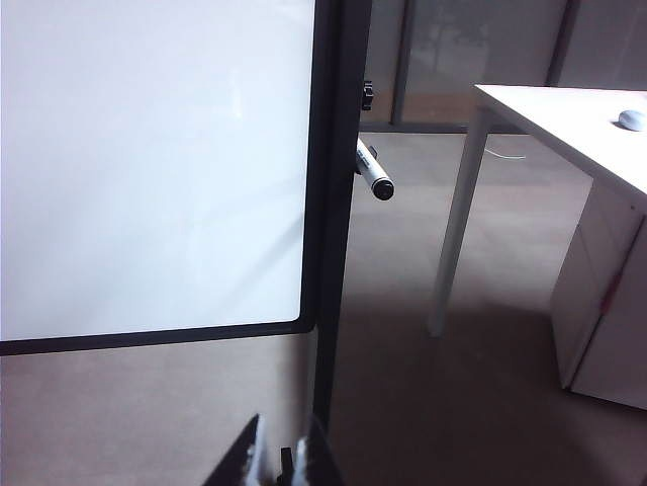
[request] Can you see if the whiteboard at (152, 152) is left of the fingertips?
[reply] yes
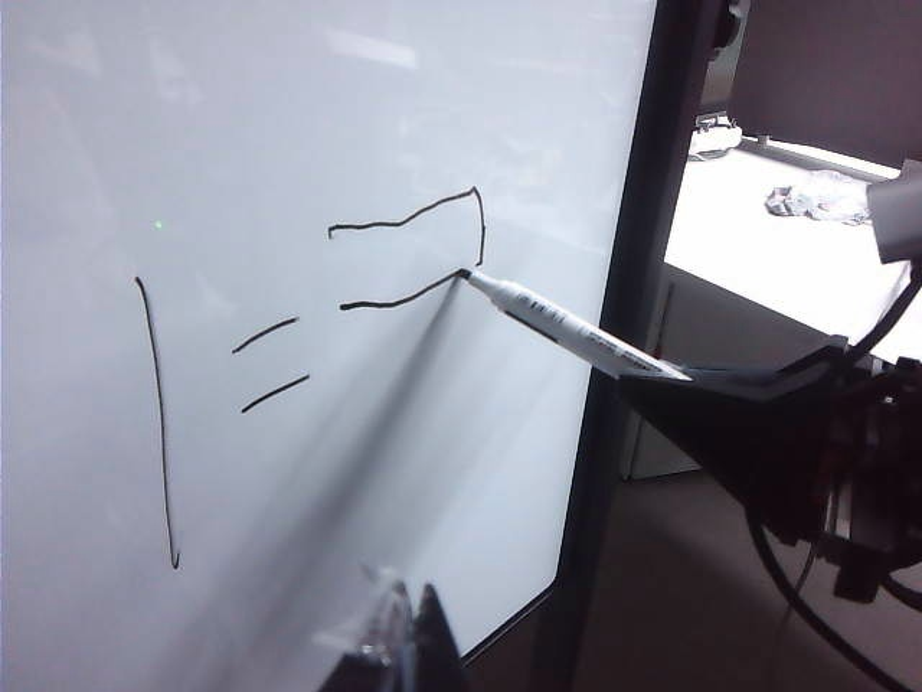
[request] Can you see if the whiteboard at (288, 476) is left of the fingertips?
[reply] yes
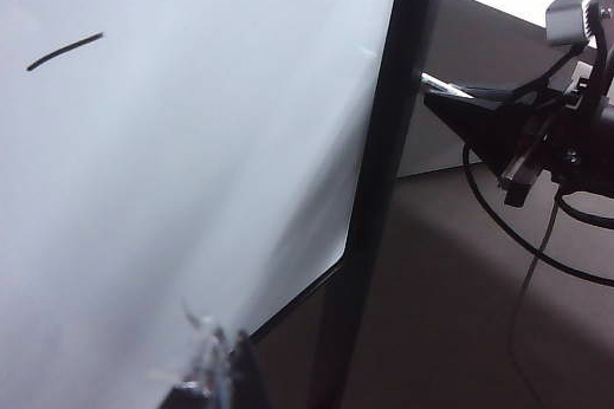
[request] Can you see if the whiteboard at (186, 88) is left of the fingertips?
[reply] yes
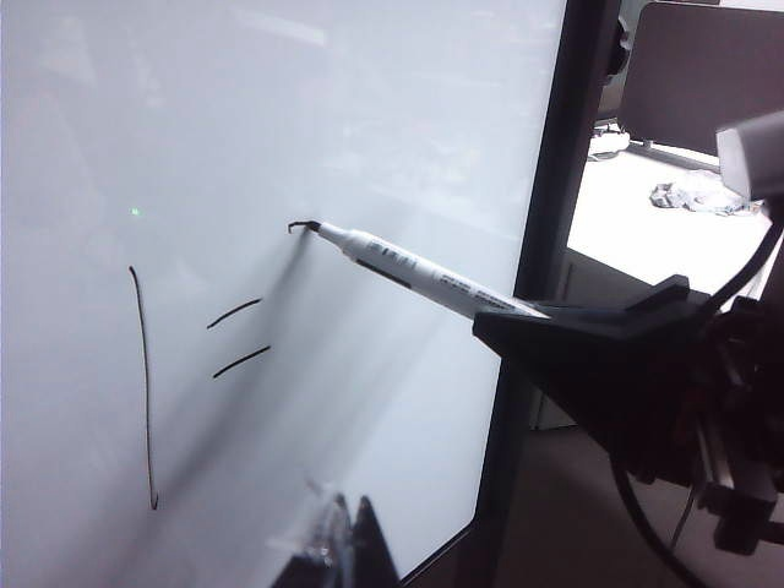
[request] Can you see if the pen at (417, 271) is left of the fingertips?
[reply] no
